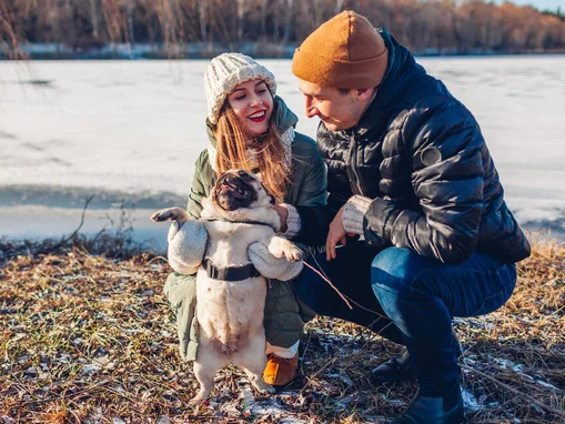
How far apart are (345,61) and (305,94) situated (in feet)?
0.66

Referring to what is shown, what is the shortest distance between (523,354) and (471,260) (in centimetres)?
85

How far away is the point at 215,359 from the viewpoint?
2078 millimetres

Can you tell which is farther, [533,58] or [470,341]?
[533,58]

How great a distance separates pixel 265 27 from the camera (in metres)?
4.79

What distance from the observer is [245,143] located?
2351 mm

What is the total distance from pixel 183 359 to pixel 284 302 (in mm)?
507

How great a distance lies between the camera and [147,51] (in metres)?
8.25

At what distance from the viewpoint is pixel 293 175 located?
240 cm

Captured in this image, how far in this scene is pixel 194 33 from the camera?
3.49m

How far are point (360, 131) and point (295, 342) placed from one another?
91 cm

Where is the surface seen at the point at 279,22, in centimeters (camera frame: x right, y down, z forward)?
(-3, -161, 473)

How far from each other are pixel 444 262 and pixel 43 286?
2.37 metres

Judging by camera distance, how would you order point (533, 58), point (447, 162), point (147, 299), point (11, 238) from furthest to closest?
point (533, 58) > point (11, 238) > point (147, 299) > point (447, 162)

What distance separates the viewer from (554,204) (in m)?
4.81

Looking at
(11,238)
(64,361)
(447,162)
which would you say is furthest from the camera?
(11,238)

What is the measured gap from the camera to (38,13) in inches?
178

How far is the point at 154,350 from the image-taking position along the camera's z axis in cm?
256

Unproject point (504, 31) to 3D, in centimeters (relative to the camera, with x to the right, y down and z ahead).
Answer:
(629, -511, 1580)

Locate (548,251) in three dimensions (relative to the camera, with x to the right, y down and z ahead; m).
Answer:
(1.72, 0.25, 3.59)

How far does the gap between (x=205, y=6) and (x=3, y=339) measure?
7.16ft

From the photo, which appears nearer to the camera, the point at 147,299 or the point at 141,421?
the point at 141,421
